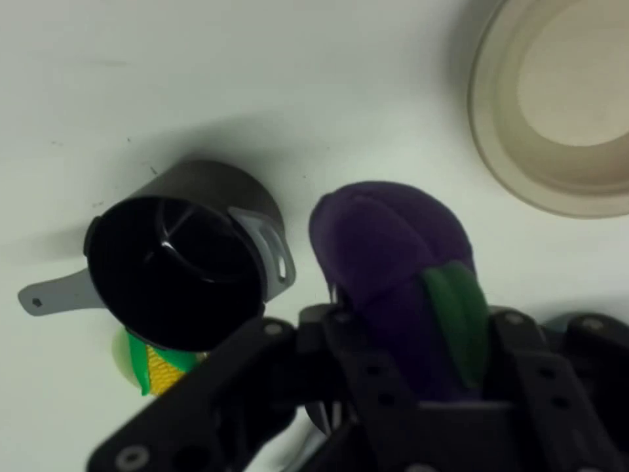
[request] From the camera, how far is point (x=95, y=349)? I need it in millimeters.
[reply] 443
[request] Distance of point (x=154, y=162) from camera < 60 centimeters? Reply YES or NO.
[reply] YES
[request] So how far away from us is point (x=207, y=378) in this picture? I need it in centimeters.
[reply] 10.1
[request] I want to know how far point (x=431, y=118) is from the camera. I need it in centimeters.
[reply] 31.4
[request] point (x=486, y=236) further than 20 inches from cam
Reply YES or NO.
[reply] NO
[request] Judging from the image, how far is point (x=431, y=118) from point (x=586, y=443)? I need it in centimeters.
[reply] 26.3
